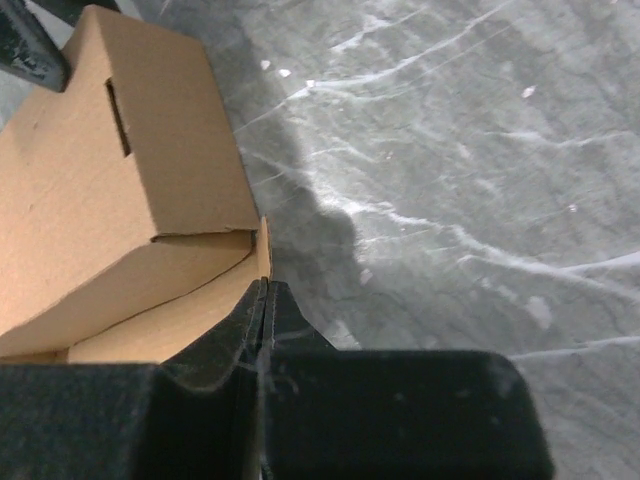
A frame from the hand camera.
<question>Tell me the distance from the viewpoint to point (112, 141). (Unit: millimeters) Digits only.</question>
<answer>145</answer>
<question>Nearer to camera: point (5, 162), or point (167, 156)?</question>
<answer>point (167, 156)</answer>
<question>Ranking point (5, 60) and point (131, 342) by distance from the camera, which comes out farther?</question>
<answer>point (131, 342)</answer>
